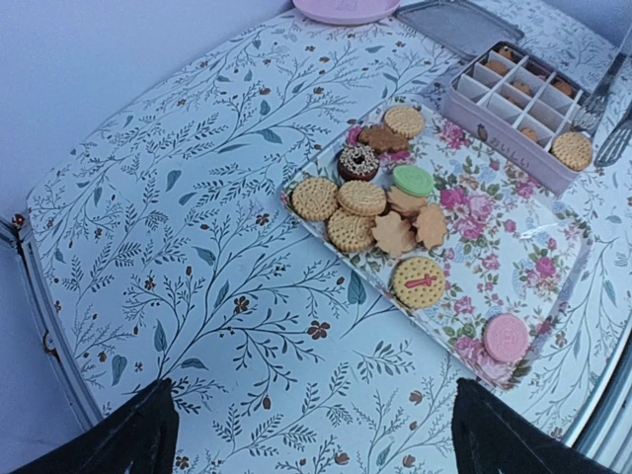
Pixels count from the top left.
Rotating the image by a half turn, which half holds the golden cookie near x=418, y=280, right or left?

Left.

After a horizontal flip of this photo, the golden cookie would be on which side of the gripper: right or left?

Left.

